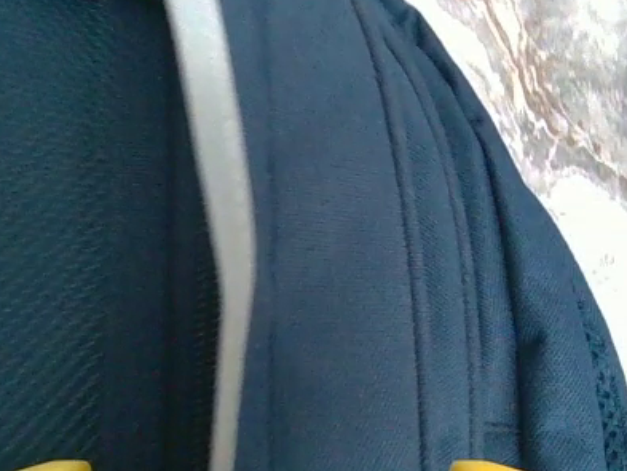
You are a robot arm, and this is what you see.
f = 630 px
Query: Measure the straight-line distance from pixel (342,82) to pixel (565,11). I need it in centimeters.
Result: 18.8 centimeters
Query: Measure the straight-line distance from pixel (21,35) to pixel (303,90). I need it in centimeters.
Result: 5.6 centimeters
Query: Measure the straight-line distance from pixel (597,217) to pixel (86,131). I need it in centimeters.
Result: 23.6 centimeters
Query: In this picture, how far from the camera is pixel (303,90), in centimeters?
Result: 13.3 centimeters
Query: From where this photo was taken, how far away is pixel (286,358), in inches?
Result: 4.5 inches
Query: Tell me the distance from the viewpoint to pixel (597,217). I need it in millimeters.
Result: 281 millimeters
